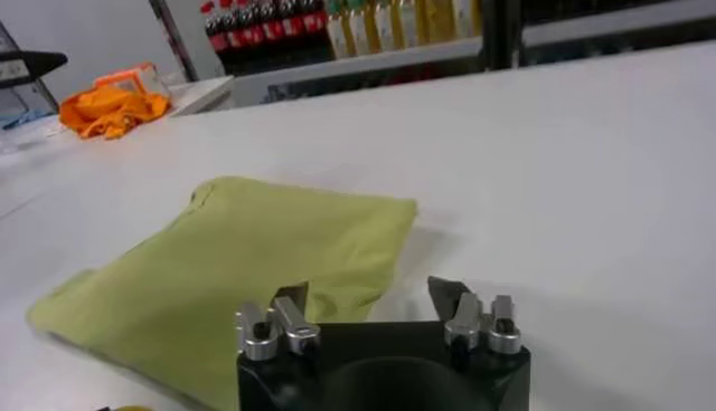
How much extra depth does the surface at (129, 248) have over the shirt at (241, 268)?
9.6 centimetres
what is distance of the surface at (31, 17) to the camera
211.4 centimetres
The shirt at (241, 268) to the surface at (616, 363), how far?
25.5 centimetres
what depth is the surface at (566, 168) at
32.7 centimetres
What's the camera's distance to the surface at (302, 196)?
35.4 centimetres
